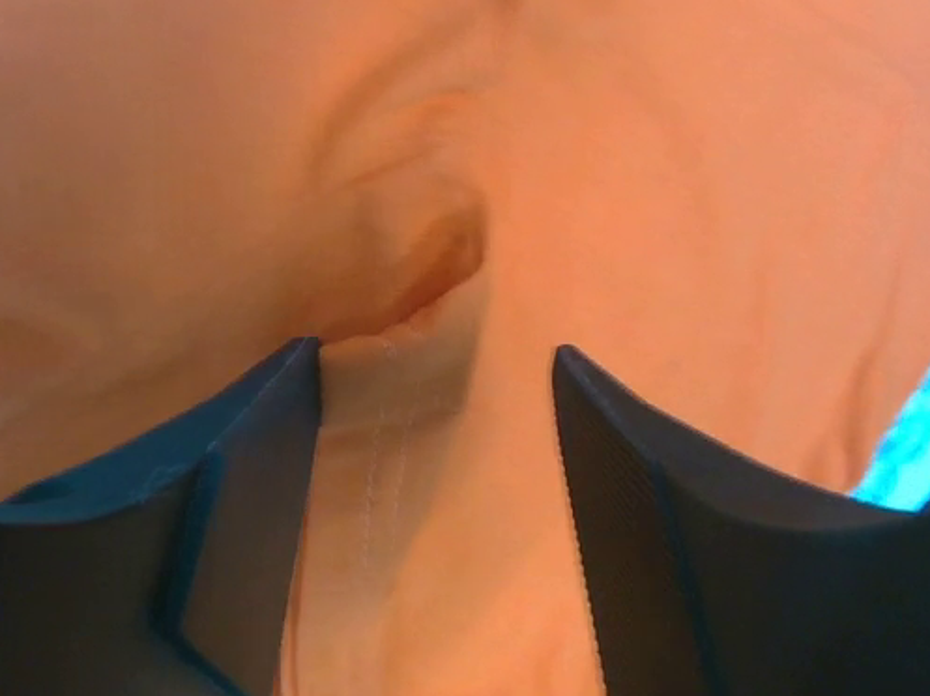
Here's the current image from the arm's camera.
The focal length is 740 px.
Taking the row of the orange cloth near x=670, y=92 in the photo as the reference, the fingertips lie below it.
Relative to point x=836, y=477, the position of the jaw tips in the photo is higher.
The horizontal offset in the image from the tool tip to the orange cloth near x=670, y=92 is 0.061 m right.
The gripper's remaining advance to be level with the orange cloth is 0.074 m.
